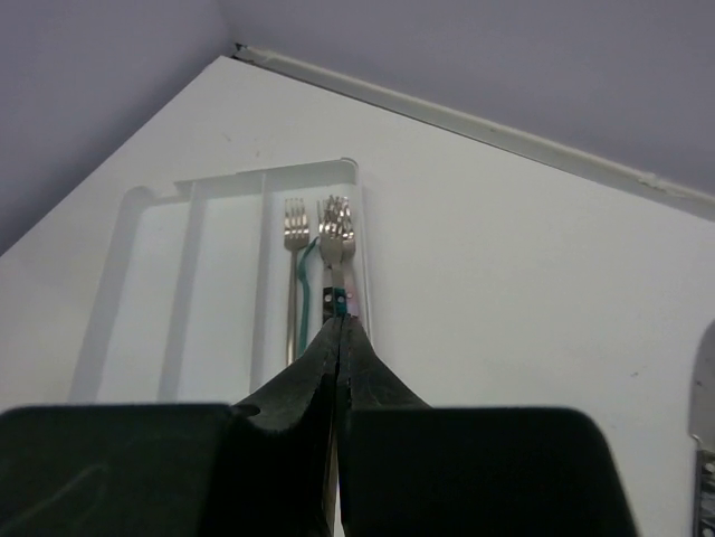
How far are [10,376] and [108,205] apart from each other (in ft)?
0.689

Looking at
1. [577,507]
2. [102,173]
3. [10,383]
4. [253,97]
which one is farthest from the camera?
[253,97]

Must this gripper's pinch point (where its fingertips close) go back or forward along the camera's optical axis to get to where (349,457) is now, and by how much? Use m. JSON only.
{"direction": "back", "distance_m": 0.117}

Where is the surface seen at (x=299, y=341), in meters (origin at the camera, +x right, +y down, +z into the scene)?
(-0.055, 0.064, 0.407)

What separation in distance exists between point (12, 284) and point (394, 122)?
472mm

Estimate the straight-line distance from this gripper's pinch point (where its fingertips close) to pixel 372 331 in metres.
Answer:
0.253

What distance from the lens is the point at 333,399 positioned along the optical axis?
0.274ft

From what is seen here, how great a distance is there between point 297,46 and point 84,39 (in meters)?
0.265

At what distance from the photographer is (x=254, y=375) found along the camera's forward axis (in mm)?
392

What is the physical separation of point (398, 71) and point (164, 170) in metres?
0.318

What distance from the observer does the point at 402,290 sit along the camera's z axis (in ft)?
1.406

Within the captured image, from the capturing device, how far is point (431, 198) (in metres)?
0.481

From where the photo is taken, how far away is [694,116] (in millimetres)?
406

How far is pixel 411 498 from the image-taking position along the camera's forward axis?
0.030 metres

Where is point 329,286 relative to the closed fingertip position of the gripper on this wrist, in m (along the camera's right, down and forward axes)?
(-0.024, -0.005, 0.276)

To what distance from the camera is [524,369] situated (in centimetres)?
37.9

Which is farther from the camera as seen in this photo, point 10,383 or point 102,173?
point 102,173

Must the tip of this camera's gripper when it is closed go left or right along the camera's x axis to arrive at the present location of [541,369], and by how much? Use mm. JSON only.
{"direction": "right", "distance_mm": 161}

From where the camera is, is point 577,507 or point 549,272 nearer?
point 577,507

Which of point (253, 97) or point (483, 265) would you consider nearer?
point (483, 265)

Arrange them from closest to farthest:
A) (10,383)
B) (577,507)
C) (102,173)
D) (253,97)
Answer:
(577,507), (10,383), (102,173), (253,97)

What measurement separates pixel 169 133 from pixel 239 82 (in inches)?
4.92

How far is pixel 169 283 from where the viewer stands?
18.03 inches

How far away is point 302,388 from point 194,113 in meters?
0.597

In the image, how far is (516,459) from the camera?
0.103ft

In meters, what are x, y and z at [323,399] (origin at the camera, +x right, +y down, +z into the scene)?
(-0.007, 0.024, 0.082)

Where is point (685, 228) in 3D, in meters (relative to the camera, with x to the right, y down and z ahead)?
(0.323, -0.043, 0.433)
